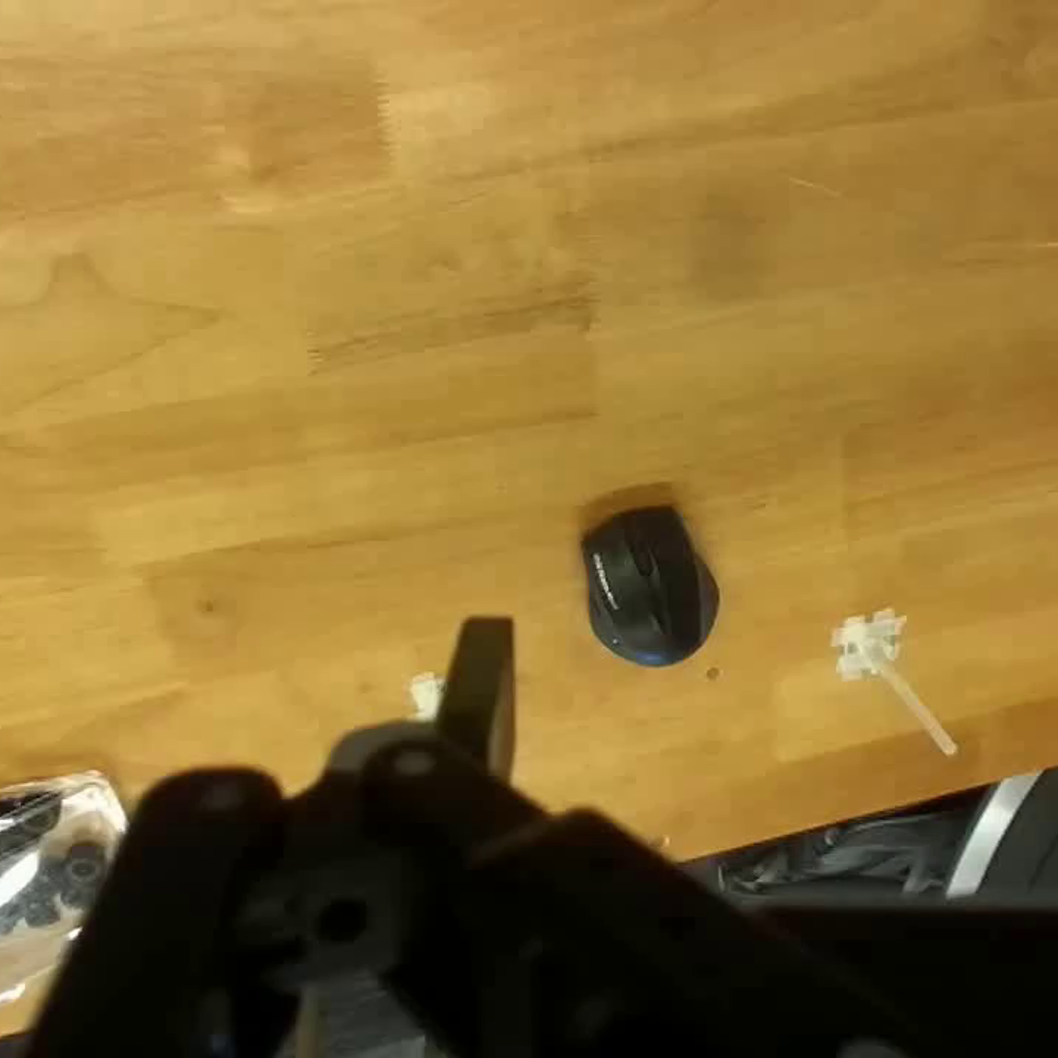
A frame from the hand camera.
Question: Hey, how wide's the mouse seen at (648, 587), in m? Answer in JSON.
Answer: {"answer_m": 0.069}

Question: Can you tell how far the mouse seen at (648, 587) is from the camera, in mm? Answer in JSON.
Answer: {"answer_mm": 567}

